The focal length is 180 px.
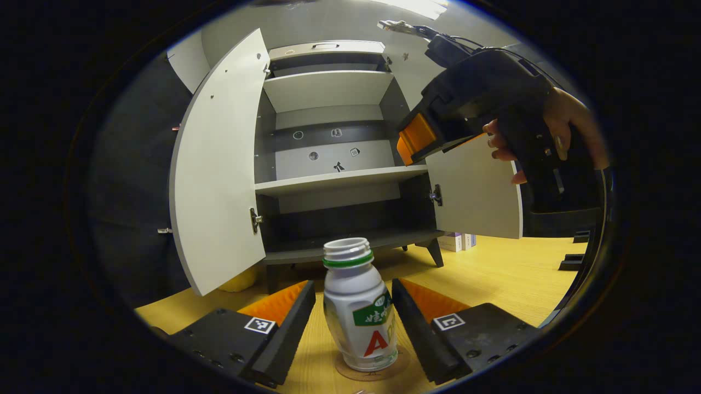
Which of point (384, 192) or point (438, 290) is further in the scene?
point (384, 192)

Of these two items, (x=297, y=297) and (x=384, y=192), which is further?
(x=384, y=192)

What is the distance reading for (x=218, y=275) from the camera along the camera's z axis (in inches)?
7.22

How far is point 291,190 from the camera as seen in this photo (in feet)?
1.612

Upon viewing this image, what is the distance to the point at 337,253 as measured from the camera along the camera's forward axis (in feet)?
0.368

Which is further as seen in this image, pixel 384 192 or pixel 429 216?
pixel 384 192

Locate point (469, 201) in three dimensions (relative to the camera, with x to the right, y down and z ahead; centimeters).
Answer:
(26.0, 0.5, 31.8)

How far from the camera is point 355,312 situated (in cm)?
10.0

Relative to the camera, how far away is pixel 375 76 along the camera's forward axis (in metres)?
0.516

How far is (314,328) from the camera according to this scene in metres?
0.256

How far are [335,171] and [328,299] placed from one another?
0.631 metres

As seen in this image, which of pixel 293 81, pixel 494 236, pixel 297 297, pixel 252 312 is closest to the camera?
pixel 252 312

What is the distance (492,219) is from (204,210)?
49.0cm

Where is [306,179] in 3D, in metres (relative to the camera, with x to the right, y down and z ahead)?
(-0.106, -0.057, 0.415)

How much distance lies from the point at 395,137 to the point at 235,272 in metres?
0.718

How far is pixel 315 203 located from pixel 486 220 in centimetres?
57.2

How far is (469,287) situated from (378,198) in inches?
19.64

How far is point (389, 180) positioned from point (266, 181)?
0.413m

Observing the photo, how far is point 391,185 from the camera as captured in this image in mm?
703

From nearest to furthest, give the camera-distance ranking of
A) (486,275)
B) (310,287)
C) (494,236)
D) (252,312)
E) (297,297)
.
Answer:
(252,312) → (297,297) → (310,287) → (494,236) → (486,275)

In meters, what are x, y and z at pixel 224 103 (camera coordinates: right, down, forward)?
(-0.247, -0.215, 0.227)

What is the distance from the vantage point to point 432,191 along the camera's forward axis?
454 mm

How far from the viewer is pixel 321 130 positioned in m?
0.705
